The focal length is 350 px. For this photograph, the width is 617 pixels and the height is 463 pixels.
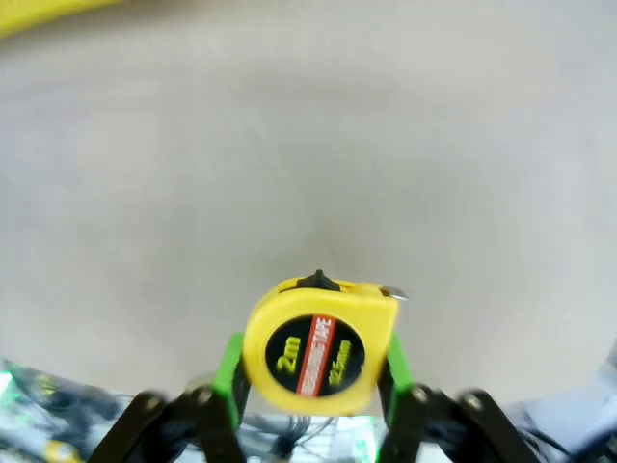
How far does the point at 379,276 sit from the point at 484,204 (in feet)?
0.311

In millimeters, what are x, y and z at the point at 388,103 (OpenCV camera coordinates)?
(51, -87, 205)

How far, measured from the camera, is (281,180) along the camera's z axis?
22.4 centimetres

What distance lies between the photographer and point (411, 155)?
218 mm

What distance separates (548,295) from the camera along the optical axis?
0.266 metres

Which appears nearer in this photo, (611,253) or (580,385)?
(611,253)

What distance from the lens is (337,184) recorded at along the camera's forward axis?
0.741ft

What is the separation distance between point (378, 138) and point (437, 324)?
0.159 m

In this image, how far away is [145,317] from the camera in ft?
0.871

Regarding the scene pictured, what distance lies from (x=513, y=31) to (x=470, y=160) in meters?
0.102

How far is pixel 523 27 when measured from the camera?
18.0cm

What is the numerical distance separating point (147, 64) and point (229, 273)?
0.157 meters

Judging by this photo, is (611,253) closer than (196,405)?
No

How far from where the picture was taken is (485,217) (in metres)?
0.236

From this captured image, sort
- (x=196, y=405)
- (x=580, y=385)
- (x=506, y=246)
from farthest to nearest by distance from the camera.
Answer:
(x=580, y=385) > (x=506, y=246) > (x=196, y=405)

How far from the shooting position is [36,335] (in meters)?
0.277

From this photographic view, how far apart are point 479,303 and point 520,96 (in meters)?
0.167

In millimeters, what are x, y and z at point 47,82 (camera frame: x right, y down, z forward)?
(-192, -118, 188)

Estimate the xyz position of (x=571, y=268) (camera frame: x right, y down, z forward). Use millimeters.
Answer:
(240, 25, 256)

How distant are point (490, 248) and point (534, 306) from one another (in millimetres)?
89

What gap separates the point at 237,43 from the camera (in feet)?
0.618

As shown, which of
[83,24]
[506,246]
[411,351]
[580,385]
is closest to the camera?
[83,24]

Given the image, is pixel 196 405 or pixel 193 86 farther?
pixel 193 86
